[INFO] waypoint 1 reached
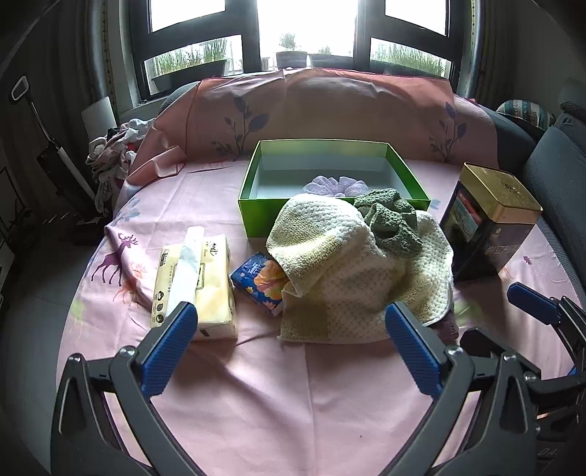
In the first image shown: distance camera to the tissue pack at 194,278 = 214 millimeters.
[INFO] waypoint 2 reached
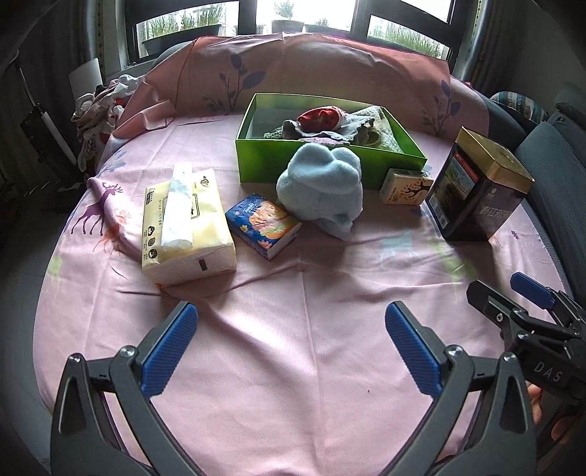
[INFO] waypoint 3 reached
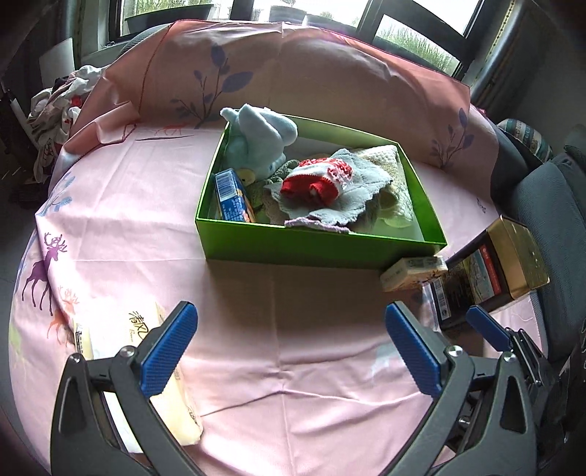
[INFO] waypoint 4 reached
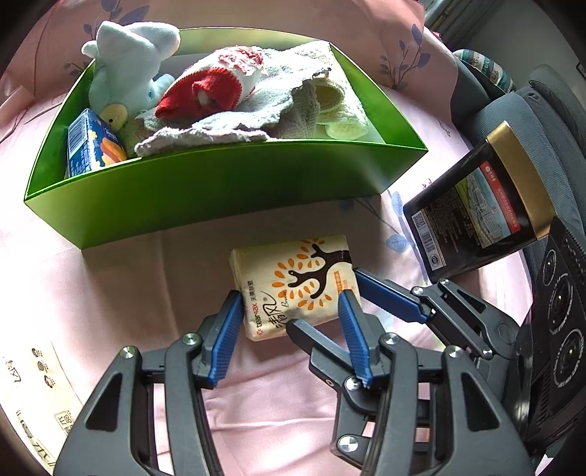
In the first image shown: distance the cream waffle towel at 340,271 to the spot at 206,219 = 253 millimeters.
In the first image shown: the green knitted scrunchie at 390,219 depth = 215 millimeters.
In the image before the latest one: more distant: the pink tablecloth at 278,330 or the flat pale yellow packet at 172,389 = The pink tablecloth.
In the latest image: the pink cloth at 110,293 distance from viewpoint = 104 millimeters.
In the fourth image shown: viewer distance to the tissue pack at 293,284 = 120 millimeters.
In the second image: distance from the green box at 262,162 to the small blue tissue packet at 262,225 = 100 millimeters.
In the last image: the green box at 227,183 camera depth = 112 millimeters.
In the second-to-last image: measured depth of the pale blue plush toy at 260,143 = 229 millimeters.
